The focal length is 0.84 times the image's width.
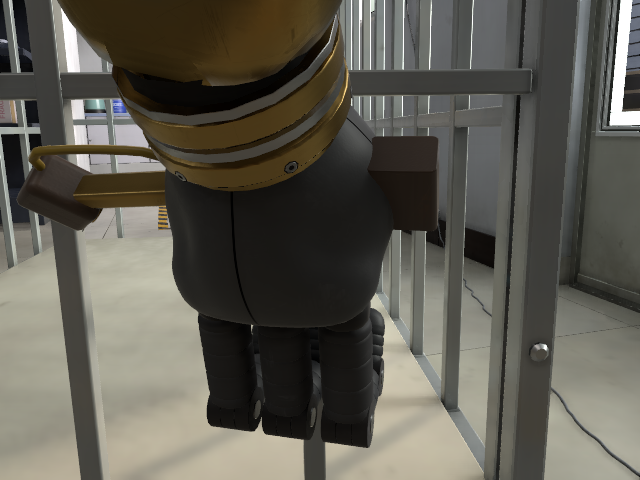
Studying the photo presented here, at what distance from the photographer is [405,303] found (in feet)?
4.731

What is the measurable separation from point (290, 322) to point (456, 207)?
41.5cm

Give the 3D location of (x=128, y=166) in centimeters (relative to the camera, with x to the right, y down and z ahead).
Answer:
(-156.7, -60.1, 443.5)

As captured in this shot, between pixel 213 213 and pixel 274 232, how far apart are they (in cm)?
1.8

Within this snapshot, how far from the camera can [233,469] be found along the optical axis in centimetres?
48.3

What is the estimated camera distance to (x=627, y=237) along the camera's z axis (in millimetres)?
1392

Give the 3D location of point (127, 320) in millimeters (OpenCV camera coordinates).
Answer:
(-309, 129, 870)

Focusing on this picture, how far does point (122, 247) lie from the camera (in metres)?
1.423

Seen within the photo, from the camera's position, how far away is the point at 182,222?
16.9 cm

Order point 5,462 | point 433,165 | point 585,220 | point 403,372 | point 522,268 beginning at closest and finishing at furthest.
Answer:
point 433,165 < point 522,268 < point 5,462 < point 403,372 < point 585,220

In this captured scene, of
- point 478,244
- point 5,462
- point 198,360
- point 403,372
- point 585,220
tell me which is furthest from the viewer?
point 478,244

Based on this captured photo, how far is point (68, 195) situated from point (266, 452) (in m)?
0.383

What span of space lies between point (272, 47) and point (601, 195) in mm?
1564

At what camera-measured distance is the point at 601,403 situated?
2.981 feet

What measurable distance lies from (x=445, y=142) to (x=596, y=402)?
1.302 m

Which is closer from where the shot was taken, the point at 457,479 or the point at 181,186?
the point at 181,186

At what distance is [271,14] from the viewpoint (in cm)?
10.2

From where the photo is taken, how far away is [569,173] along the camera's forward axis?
152.3 centimetres

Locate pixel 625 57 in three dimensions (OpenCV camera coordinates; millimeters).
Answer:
(773, -462, 1372)

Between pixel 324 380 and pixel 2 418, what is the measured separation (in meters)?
0.530

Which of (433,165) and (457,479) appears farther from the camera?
(457,479)

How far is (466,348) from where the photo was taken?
44.99 inches

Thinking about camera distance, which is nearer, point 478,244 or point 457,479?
point 457,479
